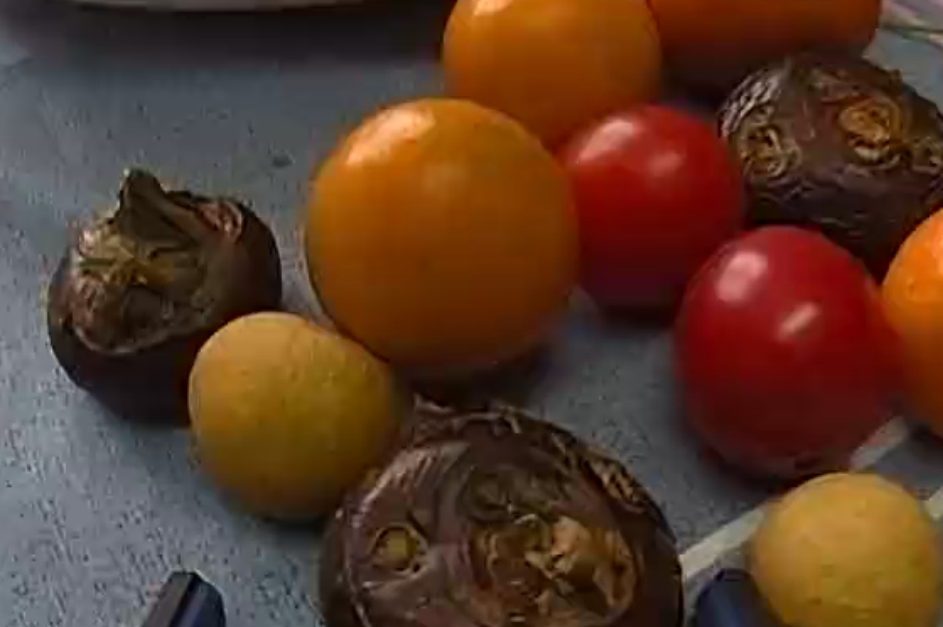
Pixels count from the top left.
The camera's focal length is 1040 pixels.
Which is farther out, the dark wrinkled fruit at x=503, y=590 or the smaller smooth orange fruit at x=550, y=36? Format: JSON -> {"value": "smaller smooth orange fruit"}
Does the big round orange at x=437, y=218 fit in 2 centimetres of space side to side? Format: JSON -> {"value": false}
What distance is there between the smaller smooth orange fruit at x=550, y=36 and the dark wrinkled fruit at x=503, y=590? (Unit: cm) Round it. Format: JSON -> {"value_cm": 9}
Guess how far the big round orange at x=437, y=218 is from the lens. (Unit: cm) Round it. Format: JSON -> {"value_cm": 13}
